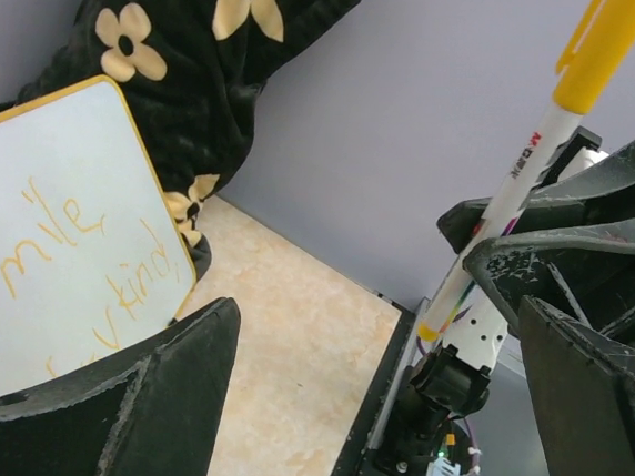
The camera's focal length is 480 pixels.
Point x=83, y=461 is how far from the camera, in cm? Approximately 7.8 cm.
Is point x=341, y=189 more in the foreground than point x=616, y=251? No
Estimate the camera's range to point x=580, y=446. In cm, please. Looks like 9.1 cm.
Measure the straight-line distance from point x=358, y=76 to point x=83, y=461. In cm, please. The distance is about 77.5 cm.
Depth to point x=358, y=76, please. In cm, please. Depth: 78.6 cm.
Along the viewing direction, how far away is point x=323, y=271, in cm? The depth is 86.4 cm.
